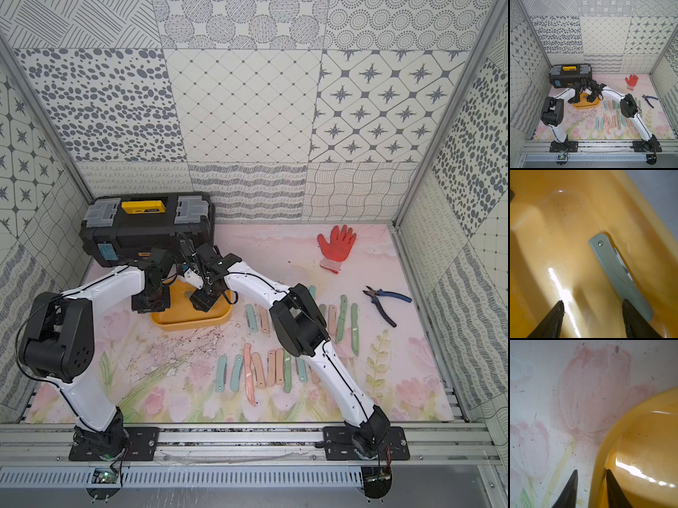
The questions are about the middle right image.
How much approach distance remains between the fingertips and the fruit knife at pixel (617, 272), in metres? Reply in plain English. The fruit knife at pixel (617, 272) is 0.023 m ahead.
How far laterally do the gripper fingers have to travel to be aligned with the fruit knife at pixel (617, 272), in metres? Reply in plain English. Estimate: 0.028 m to the right.
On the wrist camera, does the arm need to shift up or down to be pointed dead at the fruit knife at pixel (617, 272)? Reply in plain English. Up.
